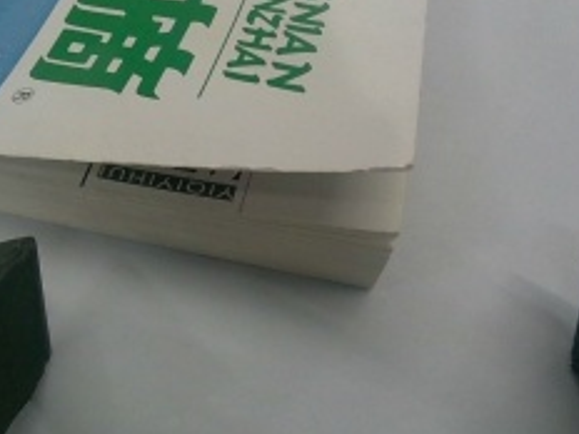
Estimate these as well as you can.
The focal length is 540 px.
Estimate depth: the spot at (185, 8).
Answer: ~103 millimetres
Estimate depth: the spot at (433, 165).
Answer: ~115 millimetres
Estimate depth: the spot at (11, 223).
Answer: ~107 millimetres
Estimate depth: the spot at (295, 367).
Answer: ~94 millimetres
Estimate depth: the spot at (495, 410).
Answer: ~93 millimetres
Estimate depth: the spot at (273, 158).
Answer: ~80 millimetres
